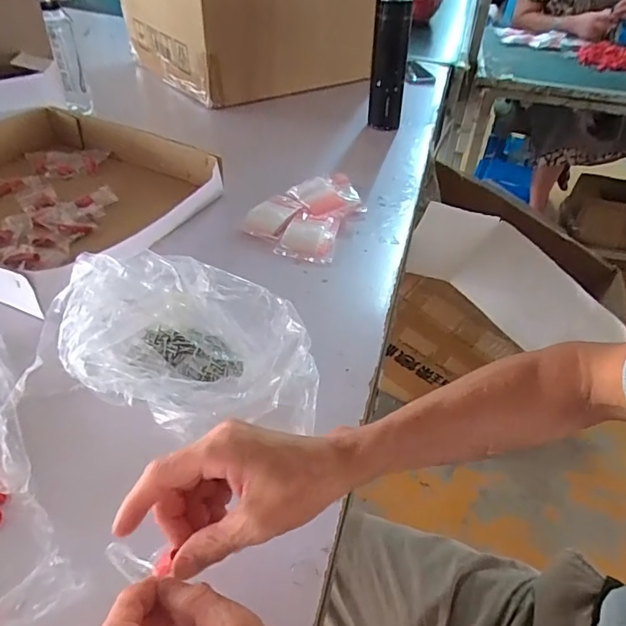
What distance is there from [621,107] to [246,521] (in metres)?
1.708

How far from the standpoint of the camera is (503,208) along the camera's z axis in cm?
127.0

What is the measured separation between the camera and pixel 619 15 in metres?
1.870

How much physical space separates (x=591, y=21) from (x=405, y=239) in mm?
1832

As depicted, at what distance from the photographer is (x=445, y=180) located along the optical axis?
1.177 metres

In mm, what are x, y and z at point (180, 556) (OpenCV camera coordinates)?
(-81, 149, 293)

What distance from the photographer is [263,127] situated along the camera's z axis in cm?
107.1

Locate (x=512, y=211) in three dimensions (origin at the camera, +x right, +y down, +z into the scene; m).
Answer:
(0.528, -0.267, 1.266)

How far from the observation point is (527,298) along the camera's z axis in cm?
97.8

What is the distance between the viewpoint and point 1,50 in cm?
89.7

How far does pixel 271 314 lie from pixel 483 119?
1.355 m

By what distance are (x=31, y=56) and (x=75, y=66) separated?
10.7cm

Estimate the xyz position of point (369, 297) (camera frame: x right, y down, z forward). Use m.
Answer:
(0.083, -0.022, 0.705)

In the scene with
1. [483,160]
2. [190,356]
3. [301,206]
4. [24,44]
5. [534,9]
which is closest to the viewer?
[190,356]

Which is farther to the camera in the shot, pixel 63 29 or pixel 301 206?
pixel 63 29

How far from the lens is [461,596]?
1.497 feet

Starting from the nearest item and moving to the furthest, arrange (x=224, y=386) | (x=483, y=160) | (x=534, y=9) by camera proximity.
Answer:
(x=224, y=386)
(x=534, y=9)
(x=483, y=160)

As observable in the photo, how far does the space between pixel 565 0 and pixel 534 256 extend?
1749mm

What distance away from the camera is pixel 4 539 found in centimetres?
36.5

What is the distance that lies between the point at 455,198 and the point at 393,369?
446mm

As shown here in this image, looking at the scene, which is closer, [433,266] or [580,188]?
[433,266]

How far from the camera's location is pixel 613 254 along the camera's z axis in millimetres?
2034

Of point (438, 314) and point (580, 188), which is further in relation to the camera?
point (580, 188)
